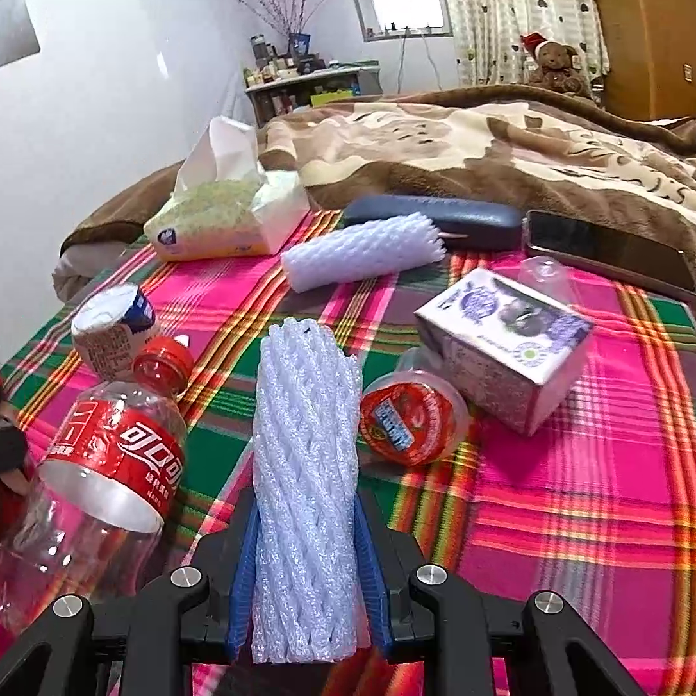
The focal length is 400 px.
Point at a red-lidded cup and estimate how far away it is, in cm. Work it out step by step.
Position in the image: (414, 418)
Edges: (375, 451), (450, 382)
Span in the image = sqrt((450 - 375)^2 + (451 - 382)^2) = 102 px
Real span: about 4.1 cm
Distance from the camera = focal length * real span / span in the image = 400 * 4.1 / 102 = 16.1 cm
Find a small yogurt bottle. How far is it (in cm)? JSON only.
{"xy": [113, 332], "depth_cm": 19.7}
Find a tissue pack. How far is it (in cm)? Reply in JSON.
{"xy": [227, 216], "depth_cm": 30.4}
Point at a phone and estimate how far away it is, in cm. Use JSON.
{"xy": [611, 248], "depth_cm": 22.0}
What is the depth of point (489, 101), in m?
0.949
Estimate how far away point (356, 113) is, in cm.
111.8
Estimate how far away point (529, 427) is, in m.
0.144
